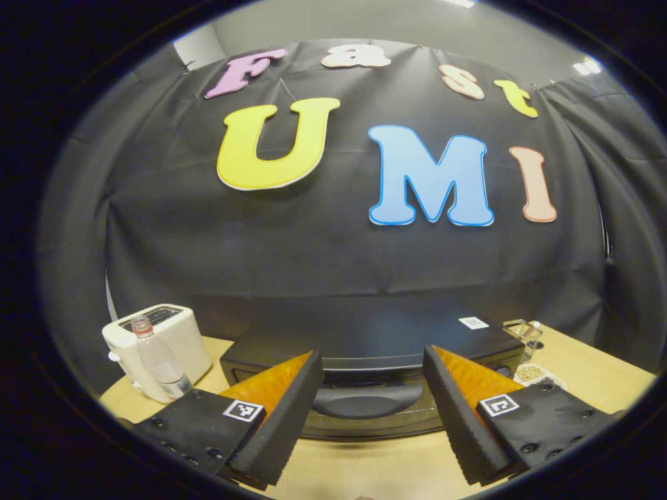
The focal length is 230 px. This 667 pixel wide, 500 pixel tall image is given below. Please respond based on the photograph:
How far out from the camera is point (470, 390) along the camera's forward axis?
0.230ft

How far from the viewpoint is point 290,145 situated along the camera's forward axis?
21.28 inches

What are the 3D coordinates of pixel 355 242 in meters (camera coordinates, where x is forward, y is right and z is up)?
(0.528, 0.052, 0.022)

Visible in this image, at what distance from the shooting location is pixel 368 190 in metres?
0.524

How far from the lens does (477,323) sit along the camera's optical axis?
24.8cm

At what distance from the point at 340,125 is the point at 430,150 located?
0.261m

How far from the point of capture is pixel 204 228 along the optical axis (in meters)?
0.547

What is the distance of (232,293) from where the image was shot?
55.2 cm

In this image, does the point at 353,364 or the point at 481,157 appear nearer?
the point at 353,364

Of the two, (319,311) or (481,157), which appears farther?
(481,157)

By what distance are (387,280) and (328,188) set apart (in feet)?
0.966

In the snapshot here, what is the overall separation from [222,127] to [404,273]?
2.445ft

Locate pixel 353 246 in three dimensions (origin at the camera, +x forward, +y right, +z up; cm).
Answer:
(52.8, 4.9, 0.9)

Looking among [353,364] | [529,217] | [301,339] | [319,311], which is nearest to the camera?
[353,364]

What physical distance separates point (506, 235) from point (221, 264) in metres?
0.801

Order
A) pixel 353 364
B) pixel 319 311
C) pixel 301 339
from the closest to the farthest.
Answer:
1. pixel 353 364
2. pixel 301 339
3. pixel 319 311

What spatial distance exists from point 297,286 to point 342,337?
301mm

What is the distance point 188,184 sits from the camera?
1.777 feet

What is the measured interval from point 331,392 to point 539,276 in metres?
0.744

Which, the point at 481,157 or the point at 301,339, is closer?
the point at 301,339

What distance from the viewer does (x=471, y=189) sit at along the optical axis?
50.0cm

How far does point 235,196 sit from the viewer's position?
53.8cm

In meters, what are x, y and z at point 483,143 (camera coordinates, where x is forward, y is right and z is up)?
(0.499, 0.449, 0.387)
